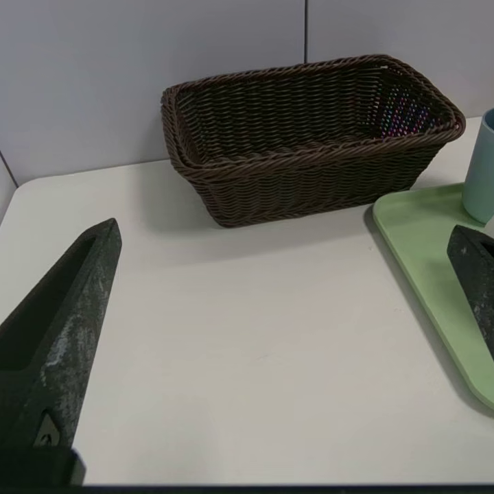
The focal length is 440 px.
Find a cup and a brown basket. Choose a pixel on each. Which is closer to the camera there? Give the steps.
Cup: pixel (492, 187), depth ≈ 42.8 cm
Brown basket: pixel (306, 138), depth ≈ 59.0 cm
Comparison: 42.8 < 59.0
Closer: cup
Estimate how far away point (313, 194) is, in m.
0.47
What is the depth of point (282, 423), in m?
0.32
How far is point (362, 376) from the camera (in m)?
0.35
